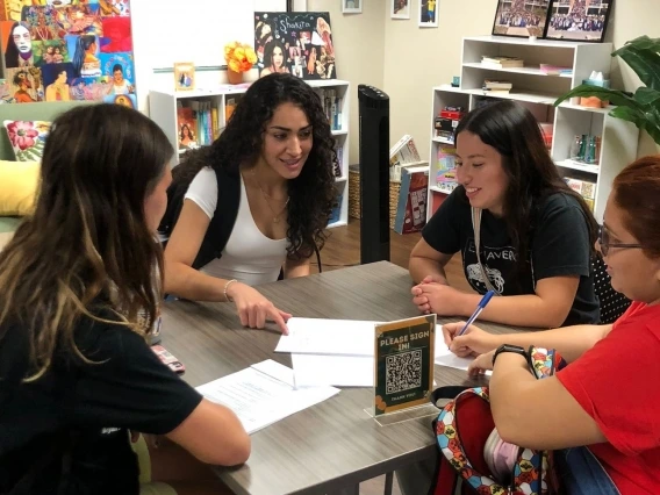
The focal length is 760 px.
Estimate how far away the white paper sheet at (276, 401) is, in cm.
137.8
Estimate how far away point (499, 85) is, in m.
4.434
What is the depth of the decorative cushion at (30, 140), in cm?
367.8
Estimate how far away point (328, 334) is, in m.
1.625
